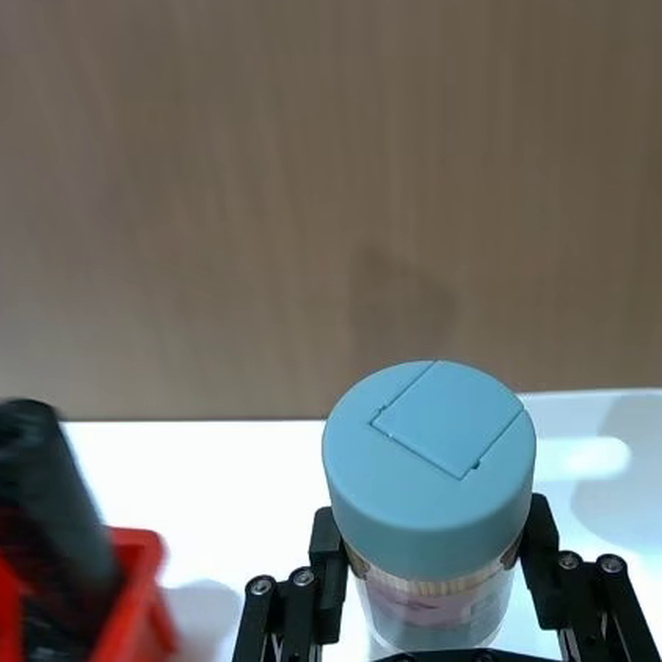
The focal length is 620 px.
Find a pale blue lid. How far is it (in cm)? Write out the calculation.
Location: (429, 441)
Edges: (429, 361), (429, 579)
Size in pixels = 579 - 361 = 218 px
Physical size ≈ 4.7 cm
Distance from the camera = focal length × physical size / size in pixels = 620 × 4.7 / 218 = 13.4 cm
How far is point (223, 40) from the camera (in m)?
0.35
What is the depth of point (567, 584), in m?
0.13
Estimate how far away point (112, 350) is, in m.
0.47
